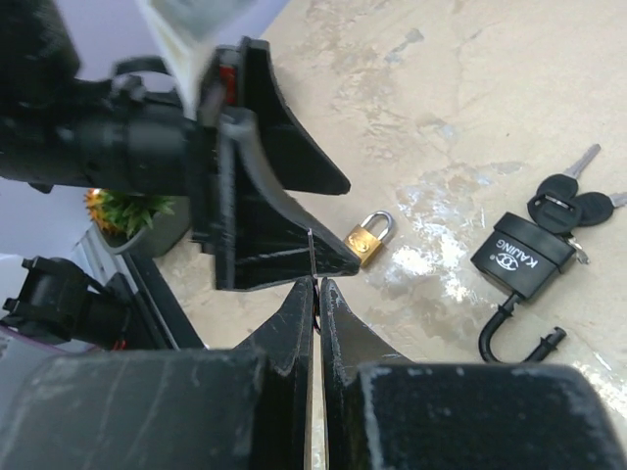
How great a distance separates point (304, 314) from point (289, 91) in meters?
0.540

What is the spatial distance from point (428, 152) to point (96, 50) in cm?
55.8

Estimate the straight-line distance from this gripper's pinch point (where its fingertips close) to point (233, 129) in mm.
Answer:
71

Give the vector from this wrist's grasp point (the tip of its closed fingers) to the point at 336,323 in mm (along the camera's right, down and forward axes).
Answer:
(5, 3, -53)

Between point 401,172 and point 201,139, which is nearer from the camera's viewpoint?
point 201,139

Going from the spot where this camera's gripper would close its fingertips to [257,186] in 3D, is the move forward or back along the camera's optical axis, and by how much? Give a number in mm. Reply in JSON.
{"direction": "forward", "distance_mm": 29}

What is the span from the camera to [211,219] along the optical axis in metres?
0.212

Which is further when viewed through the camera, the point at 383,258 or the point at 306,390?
the point at 383,258

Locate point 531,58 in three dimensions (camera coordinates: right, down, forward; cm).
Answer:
(20.7, -18.0, 37.5)

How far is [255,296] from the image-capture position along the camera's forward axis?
432mm

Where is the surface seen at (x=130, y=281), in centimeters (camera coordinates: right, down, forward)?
(-28.8, 6.1, 57.9)

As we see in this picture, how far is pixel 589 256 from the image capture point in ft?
0.901

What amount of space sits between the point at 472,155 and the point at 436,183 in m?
0.042

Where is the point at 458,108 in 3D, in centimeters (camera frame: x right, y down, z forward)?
(14.2, -13.7, 39.6)

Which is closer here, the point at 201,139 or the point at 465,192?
the point at 201,139

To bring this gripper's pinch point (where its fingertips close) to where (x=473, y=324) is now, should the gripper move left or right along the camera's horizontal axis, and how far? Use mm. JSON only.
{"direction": "right", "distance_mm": 119}

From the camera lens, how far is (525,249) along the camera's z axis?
10.80 inches

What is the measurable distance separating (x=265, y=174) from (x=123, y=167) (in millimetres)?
82

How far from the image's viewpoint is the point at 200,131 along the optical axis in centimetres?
18.0

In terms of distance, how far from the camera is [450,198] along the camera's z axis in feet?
1.166

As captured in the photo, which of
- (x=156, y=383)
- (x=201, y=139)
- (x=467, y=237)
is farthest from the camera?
(x=467, y=237)

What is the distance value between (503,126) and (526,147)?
3.5cm

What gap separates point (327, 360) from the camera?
0.073 m

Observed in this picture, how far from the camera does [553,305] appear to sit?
27.3 centimetres

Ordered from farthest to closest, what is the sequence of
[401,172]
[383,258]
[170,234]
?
[170,234], [401,172], [383,258]

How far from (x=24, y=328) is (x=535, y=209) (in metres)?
0.518

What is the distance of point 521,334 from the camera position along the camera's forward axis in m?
0.276
